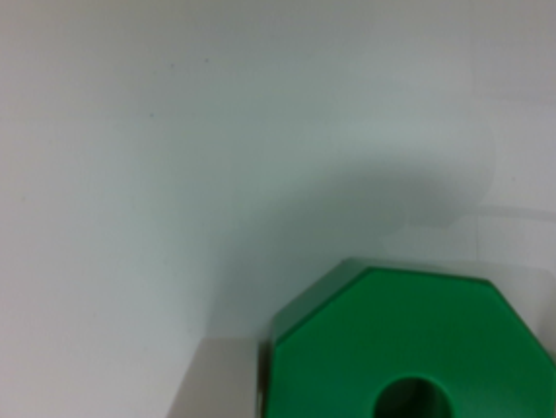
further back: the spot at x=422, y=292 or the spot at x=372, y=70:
the spot at x=372, y=70
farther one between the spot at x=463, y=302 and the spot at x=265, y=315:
the spot at x=265, y=315
